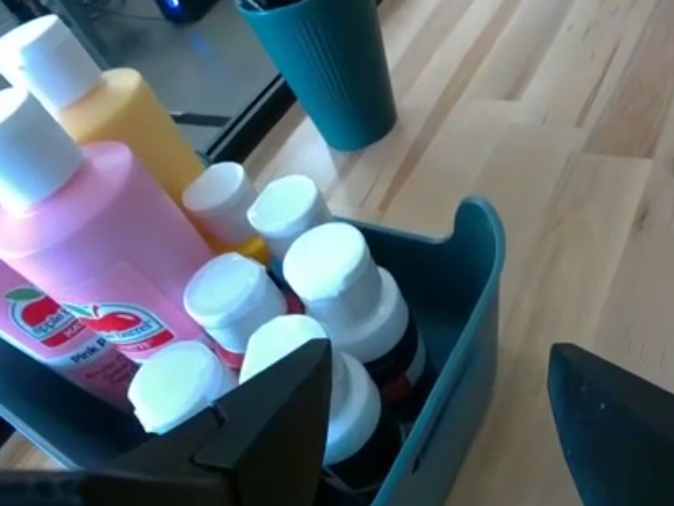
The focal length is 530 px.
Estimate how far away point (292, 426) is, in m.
0.078
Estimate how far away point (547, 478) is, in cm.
20.1
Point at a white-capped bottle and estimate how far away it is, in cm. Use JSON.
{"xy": [363, 434], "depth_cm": 15.9}
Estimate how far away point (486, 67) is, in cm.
38.2
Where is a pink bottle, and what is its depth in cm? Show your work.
Pixel: (90, 231)
Endpoints: (39, 286), (136, 160)
Size in the image = √((136 − 39)² + (286 − 160)²) = 159 px
True size ≈ 4.6 cm
Distance = focal length × true size ÷ size in the image = 530 × 4.6 ÷ 159 = 15.3 cm
